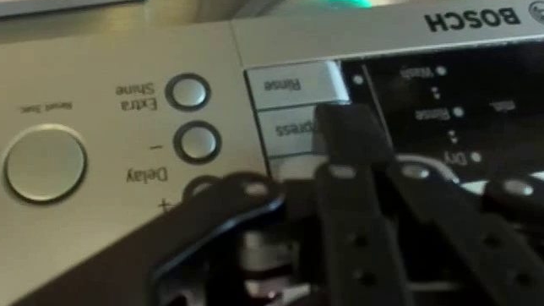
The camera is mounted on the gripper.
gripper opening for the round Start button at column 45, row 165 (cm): 2.1
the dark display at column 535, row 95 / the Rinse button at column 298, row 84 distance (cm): 7.7
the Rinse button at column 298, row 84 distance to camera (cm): 18.4
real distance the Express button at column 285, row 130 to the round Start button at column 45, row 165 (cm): 6.6
